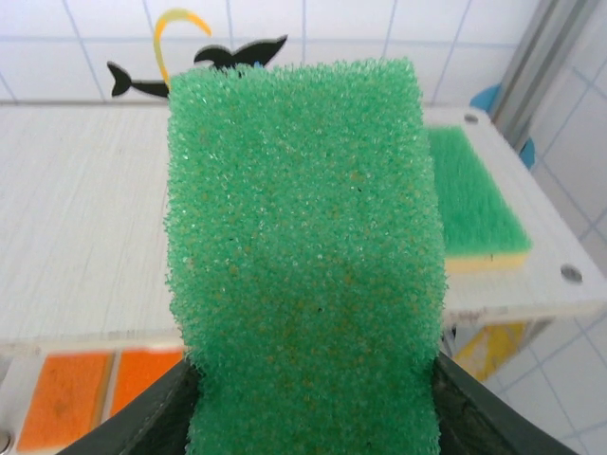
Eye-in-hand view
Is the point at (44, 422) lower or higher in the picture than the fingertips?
lower
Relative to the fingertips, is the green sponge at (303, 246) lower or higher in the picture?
higher
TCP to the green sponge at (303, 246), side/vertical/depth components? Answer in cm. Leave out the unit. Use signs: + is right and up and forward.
[-0.3, 3.1, 0.6]
